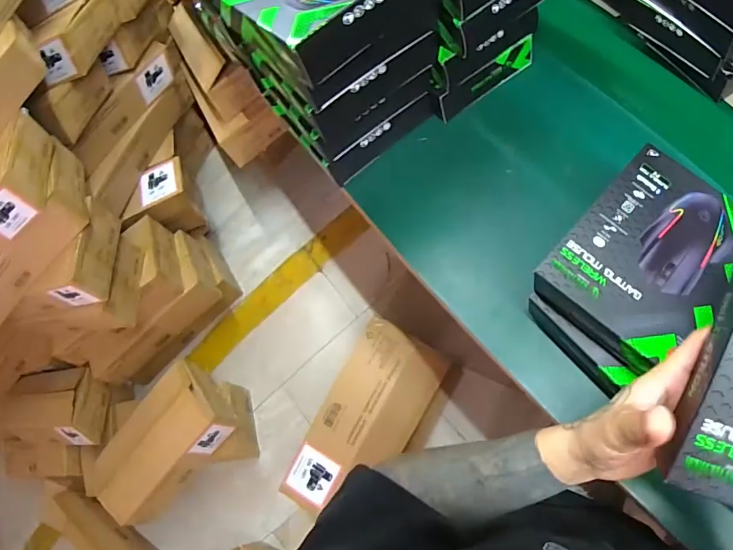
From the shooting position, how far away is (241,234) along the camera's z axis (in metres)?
1.506

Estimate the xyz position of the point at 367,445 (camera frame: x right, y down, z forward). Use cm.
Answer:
(-1.3, 36.8, 101.4)

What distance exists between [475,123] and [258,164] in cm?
112.0

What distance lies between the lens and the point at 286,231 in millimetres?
1447

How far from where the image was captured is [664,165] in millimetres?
385

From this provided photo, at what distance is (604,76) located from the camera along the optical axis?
1.973ft

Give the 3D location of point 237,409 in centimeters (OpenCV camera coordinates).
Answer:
(-36.1, 34.9, 122.9)

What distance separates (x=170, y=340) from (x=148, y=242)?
1.002ft

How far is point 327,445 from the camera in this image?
1027 mm

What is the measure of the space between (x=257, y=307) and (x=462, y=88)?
1.011m

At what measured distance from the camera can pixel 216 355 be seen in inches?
55.65

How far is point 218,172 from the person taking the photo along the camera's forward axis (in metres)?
1.631

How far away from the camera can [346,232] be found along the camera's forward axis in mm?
1430

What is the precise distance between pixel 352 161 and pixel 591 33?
0.426 metres

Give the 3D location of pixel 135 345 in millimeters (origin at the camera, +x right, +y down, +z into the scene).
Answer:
(-649, 187, 1207)

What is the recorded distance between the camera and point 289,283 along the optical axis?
4.686 ft
